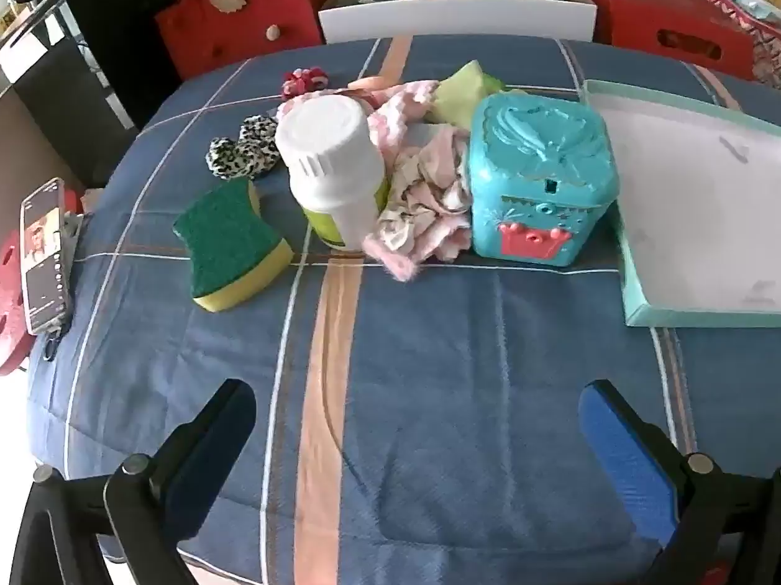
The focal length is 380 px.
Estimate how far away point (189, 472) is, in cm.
6.3
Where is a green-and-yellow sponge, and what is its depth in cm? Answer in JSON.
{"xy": [236, 254], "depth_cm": 24.3}
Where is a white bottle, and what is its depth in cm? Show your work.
Location: (340, 187)
Opposite edges: (290, 189), (381, 158)
Apparent size = √((381 − 290)² + (189 − 158)²) = 96 px
Actual size ≈ 5.7 cm
Depth = focal length × actual size / apparent size = 380 × 5.7 / 96 = 22.6 cm
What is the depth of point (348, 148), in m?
0.194
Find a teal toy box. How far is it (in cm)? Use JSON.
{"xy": [543, 176], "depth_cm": 17.9}
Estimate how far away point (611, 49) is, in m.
0.405
